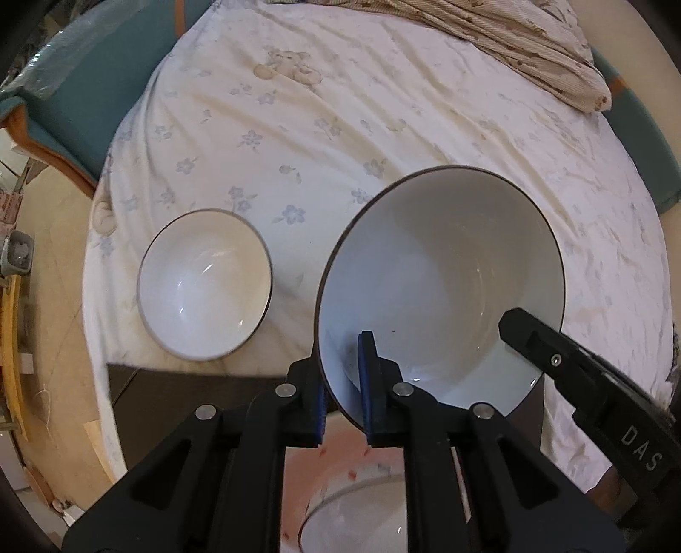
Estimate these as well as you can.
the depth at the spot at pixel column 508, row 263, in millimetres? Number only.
117

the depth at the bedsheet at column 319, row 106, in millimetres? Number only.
269

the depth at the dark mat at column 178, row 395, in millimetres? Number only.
185

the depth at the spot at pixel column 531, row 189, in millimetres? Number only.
275

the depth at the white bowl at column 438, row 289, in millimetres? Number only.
139

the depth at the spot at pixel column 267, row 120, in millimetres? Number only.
259

